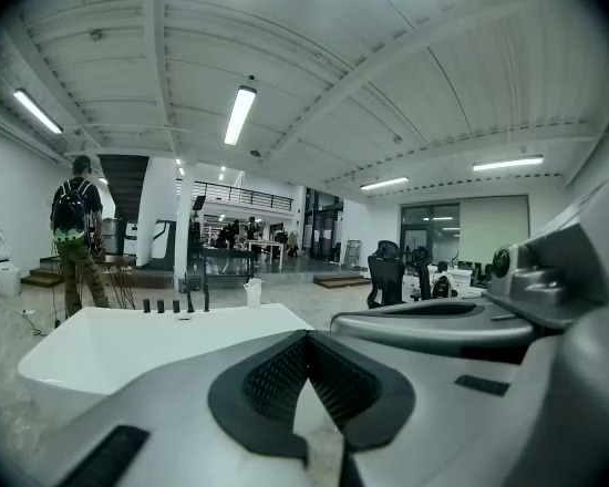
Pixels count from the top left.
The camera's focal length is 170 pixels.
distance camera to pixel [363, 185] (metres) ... 3.84
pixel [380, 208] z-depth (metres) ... 5.14
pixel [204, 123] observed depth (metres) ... 2.13
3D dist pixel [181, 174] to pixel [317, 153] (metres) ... 4.50
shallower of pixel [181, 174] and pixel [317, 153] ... pixel [317, 153]
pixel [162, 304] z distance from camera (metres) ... 0.85
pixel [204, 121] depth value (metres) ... 2.07
